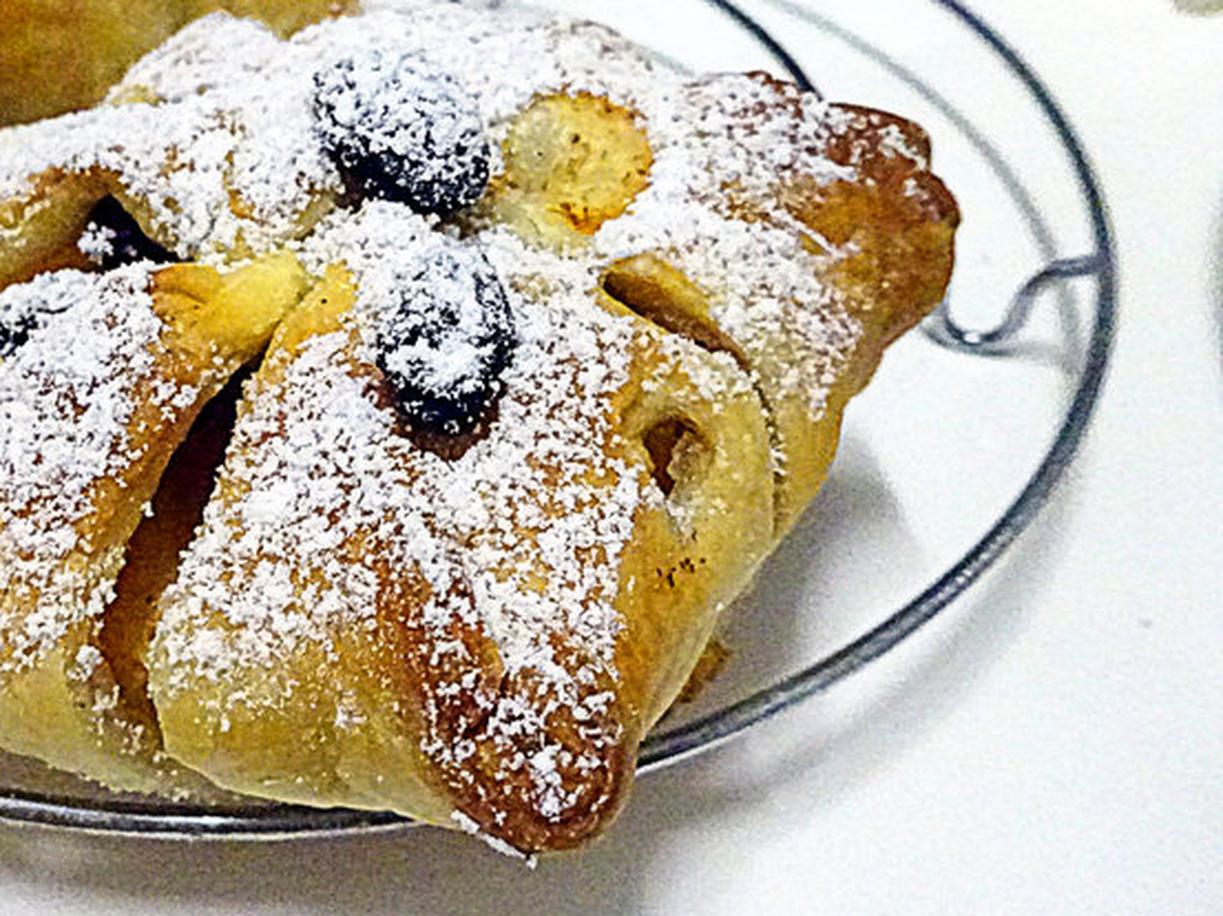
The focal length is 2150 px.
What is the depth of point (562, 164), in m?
0.213
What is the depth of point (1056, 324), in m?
0.258
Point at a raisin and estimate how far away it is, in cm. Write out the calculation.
Position in the image: (445, 339)
Edges: (436, 432), (456, 244)
Size in the image = √((456 − 436)² + (432 − 244)²) = 189 px
Real size ≈ 1.7 cm
Distance = focal length × real size ÷ size in the image = 2150 × 1.7 ÷ 189 = 19.3 cm
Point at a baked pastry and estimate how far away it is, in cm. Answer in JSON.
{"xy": [348, 417], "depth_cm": 19.0}
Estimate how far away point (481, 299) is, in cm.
19.3
